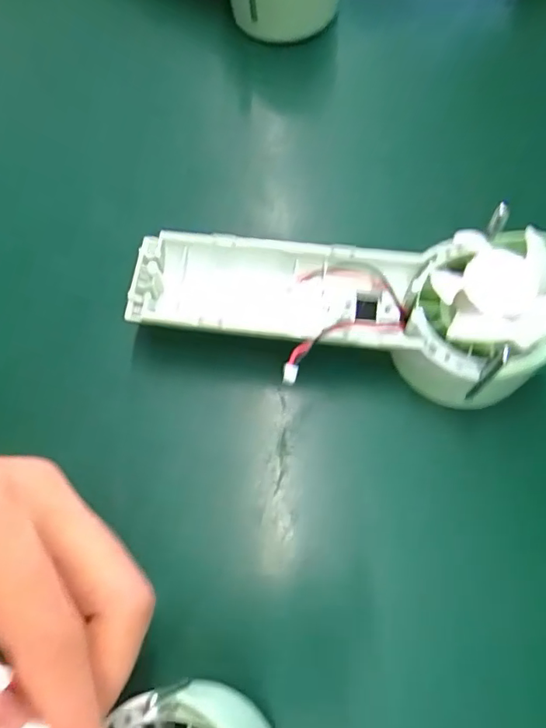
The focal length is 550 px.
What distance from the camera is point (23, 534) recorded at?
14.2 centimetres

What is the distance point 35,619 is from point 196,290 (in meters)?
0.162

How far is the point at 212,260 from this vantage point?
24.4cm

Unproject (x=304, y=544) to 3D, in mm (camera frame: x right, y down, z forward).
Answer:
(20, 115, 343)

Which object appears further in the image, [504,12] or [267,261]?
[504,12]

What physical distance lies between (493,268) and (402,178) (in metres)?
0.319

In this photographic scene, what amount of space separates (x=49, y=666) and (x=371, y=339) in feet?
0.512

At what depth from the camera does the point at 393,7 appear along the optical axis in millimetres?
355

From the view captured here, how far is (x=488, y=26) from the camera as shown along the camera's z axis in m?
0.350

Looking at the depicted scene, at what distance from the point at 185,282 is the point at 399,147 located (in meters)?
0.287

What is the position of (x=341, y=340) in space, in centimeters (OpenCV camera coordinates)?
(2.7, -0.9, 21.8)

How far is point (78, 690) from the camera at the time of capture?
5.10 inches

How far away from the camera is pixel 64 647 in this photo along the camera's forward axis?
13.1cm

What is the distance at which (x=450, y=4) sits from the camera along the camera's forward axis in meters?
0.348

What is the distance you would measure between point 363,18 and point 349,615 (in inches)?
14.74

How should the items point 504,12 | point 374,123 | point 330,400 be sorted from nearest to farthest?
point 330,400 → point 504,12 → point 374,123

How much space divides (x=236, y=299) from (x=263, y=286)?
0.015 metres

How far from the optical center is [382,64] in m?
0.398

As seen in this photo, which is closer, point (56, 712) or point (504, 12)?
point (56, 712)

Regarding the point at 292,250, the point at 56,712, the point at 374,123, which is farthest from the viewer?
the point at 374,123

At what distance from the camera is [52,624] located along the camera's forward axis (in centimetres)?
13.1

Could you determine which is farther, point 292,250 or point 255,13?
point 255,13

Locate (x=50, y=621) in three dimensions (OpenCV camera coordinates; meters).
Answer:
(-0.057, 0.065, 0.132)
